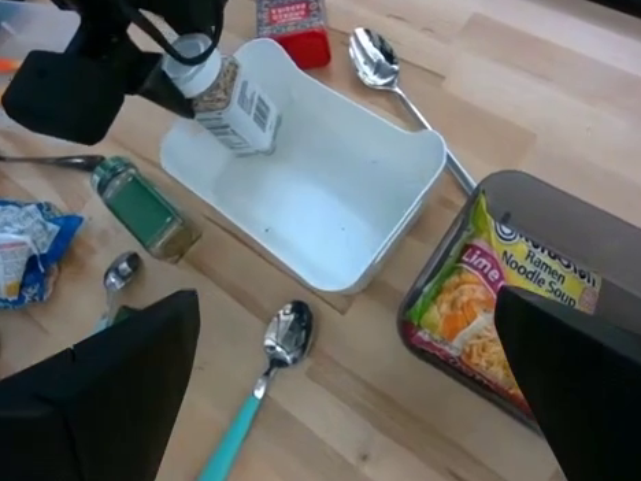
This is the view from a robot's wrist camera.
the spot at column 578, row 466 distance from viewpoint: 0.086 meters
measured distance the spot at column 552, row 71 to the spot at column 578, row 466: 0.392 meters
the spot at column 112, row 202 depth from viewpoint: 0.395 meters
